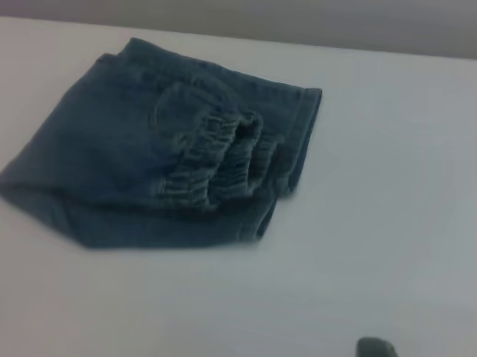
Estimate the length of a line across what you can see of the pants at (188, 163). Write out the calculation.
Real span ≈ 27.1 cm
Edges: (42, 123), (292, 192)
Apparent span = √((292 − 42)² + (192 − 123)²) = 259 px
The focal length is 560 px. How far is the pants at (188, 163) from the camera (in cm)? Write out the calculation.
Distance from the camera = focal length × real span ÷ apparent span = 560 × 27.1 ÷ 259 = 58.6 cm
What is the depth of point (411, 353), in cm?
47.7
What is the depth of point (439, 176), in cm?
60.8
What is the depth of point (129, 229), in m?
0.54
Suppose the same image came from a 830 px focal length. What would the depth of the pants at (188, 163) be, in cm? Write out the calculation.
Distance from the camera = focal length × real span ÷ apparent span = 830 × 27.1 ÷ 259 = 86.8 cm
